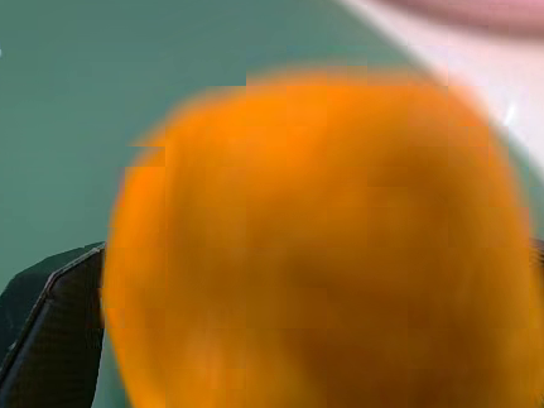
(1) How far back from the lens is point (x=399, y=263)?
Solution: 6.4 cm
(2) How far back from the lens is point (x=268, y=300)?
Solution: 6.5 cm
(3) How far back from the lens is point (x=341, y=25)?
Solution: 18.5 cm
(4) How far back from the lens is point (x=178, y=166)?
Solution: 7.3 cm
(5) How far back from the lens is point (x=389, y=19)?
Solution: 18.8 cm
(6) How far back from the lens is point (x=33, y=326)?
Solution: 6.4 cm
